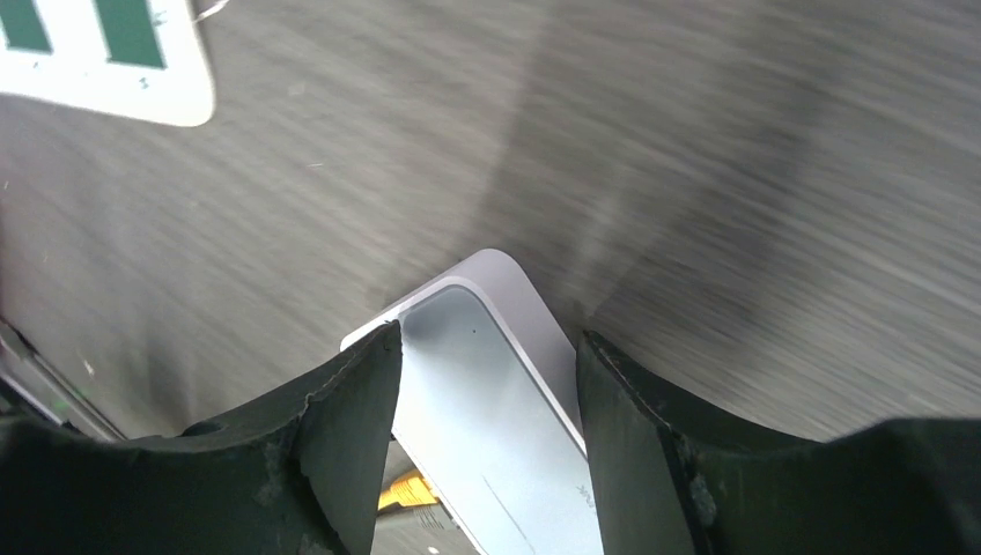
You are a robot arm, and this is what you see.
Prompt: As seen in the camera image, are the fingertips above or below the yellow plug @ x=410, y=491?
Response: above

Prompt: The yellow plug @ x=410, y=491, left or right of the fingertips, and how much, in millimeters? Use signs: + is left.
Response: 34

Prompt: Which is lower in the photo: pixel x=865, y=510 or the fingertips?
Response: pixel x=865, y=510

